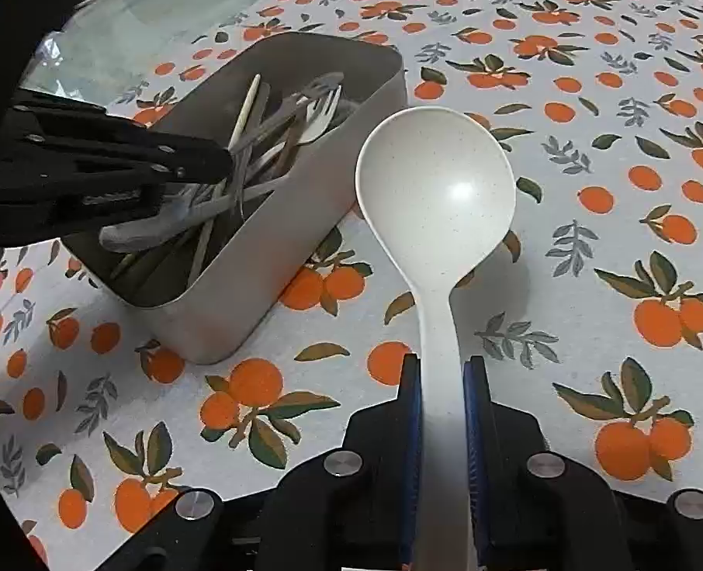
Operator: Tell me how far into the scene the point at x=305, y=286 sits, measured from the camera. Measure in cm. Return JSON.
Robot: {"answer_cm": 24.6}
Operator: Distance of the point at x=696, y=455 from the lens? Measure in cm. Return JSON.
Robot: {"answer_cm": 15.6}
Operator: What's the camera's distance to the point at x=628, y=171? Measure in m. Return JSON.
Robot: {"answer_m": 0.249}
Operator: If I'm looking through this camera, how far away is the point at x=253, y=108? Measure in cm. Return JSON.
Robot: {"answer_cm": 30.0}
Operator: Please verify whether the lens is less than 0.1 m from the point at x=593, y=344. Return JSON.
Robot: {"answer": false}
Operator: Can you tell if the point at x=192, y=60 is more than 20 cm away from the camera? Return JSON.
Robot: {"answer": true}
